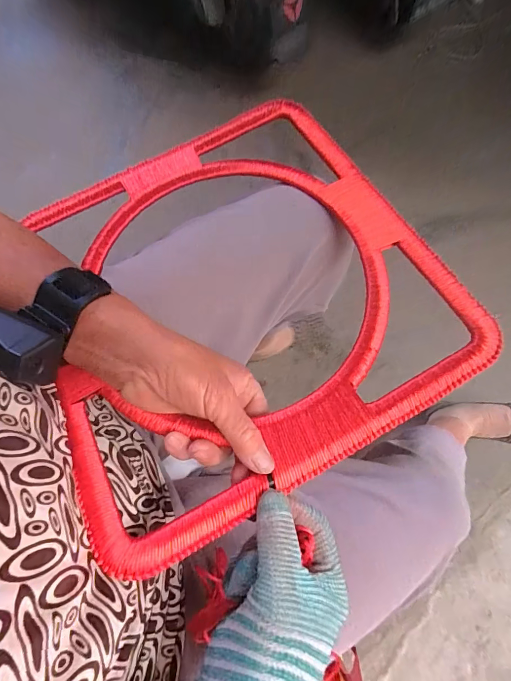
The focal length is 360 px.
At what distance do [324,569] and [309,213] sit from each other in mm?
289

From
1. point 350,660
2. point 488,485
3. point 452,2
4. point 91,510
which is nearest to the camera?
point 91,510

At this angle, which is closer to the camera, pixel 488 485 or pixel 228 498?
pixel 228 498

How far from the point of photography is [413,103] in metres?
1.421

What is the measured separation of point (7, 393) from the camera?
19.9 cm

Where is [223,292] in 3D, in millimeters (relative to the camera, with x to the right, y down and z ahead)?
(-32, -48, 347)

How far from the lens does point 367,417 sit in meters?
0.265

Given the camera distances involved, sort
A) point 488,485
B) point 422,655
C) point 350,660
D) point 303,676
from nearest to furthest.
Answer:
1. point 303,676
2. point 350,660
3. point 422,655
4. point 488,485

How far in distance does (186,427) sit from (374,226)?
0.775ft

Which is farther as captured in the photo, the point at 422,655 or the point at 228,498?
the point at 422,655

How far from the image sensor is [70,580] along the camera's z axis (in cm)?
19.1

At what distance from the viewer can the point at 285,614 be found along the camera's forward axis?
0.202 meters

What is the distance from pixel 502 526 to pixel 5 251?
992 millimetres

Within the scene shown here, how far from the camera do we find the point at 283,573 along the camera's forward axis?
214 millimetres

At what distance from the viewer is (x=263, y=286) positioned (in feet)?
1.137

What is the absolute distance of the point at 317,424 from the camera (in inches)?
10.41

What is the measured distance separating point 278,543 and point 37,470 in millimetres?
148

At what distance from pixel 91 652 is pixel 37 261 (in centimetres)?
23.7

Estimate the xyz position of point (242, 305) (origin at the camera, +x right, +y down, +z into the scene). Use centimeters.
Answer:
(-1.3, -3.6, 34.8)

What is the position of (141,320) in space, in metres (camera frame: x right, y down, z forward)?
(-0.080, -0.015, 0.245)

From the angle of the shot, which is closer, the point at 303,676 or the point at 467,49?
the point at 303,676

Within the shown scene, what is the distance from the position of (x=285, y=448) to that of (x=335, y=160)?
0.276 meters

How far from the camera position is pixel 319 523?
0.809ft
